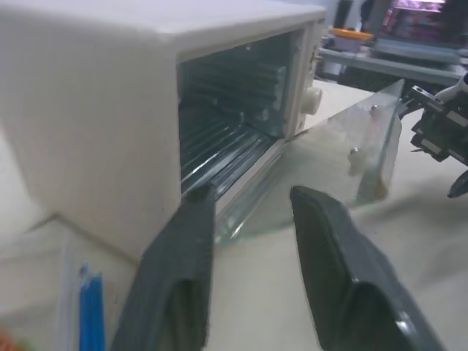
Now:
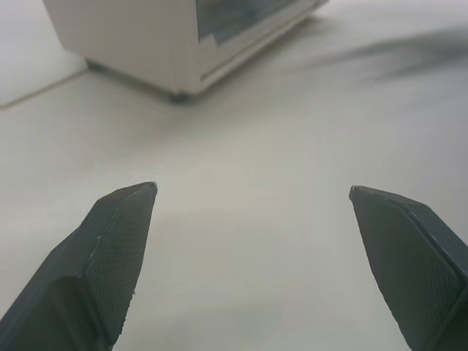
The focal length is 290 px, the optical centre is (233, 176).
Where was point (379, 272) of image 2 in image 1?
on the gripper
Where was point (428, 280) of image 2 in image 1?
on the gripper
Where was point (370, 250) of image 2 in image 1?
on the gripper
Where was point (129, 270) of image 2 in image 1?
on the gripper
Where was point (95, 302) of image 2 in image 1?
on the gripper
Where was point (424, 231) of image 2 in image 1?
on the gripper
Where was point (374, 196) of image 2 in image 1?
on the gripper
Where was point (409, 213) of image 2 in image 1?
on the gripper
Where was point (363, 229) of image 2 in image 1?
on the gripper
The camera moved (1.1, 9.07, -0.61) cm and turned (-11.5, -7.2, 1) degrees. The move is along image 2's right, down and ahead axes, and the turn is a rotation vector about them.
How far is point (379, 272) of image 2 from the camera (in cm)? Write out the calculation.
In image 1: it moves with the camera, so can't triangulate
Depth ≈ 8.2 cm
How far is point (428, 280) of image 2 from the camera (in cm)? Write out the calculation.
In image 1: it moves with the camera, so can't triangulate
Depth ≈ 6.3 cm
